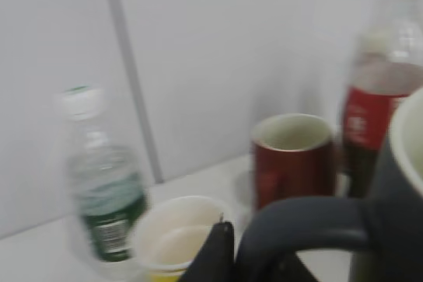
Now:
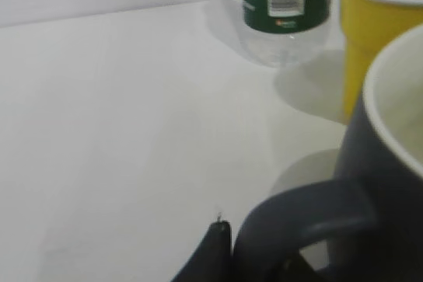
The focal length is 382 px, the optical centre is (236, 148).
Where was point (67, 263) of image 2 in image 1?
out of view
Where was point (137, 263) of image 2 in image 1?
out of view
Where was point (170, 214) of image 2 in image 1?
out of view
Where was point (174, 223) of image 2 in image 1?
out of view
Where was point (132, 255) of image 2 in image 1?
out of view
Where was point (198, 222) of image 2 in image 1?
out of view
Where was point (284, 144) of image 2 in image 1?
out of view
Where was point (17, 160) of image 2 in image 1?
out of view
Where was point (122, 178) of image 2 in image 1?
out of view
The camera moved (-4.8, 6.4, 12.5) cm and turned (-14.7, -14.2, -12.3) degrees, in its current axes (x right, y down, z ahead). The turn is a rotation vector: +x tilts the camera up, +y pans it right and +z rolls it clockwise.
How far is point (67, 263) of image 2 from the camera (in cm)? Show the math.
Same point in image 1: out of view, so can't triangulate
Estimated depth ≈ 15.8 cm
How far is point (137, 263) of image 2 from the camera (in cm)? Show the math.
Same point in image 1: out of view, so can't triangulate
Estimated depth ≈ 15.4 cm
